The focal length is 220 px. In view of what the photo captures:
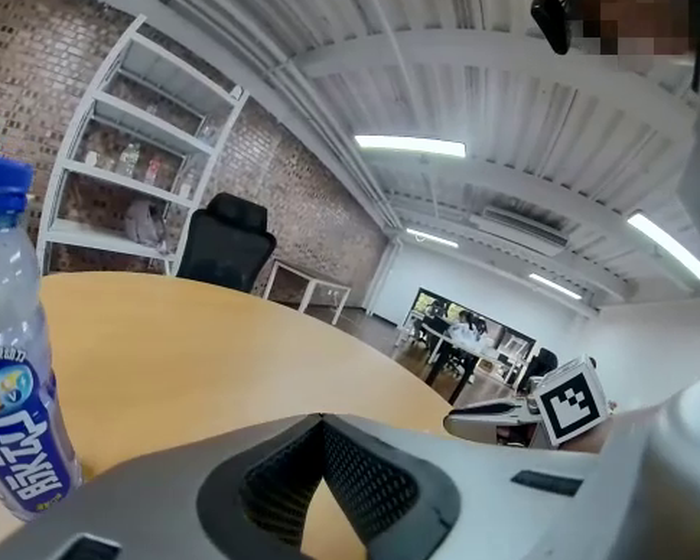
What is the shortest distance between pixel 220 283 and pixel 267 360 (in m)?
0.824

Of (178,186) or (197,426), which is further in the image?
(178,186)

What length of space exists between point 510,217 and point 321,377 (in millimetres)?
3607

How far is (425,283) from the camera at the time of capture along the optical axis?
518.0cm

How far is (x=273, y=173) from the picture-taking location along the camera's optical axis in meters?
2.368

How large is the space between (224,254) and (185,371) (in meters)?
0.919

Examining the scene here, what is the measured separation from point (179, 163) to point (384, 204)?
350.1cm

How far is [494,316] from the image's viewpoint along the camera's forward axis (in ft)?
15.004

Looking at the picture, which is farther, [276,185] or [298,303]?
[298,303]

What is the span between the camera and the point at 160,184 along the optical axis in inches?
54.86

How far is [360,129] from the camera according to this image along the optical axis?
8.996ft

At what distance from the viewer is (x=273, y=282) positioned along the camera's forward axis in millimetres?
2985

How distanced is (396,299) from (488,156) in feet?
12.508

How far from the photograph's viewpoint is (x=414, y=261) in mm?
5293

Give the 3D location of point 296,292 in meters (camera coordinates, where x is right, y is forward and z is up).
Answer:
(-0.880, 3.532, -0.198)

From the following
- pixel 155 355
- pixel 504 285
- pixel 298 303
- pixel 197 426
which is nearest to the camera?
pixel 197 426

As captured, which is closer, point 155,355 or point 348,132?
point 155,355

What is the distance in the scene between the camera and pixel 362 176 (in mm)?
3321

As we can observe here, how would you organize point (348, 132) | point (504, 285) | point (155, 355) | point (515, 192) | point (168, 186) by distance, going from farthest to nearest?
point (504, 285)
point (348, 132)
point (515, 192)
point (168, 186)
point (155, 355)

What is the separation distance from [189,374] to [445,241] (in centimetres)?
484.5

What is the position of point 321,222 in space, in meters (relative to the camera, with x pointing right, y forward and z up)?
(-0.449, 3.433, 0.916)

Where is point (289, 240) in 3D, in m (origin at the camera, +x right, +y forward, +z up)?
(-0.838, 2.971, 0.566)

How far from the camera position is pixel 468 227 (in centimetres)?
380.7
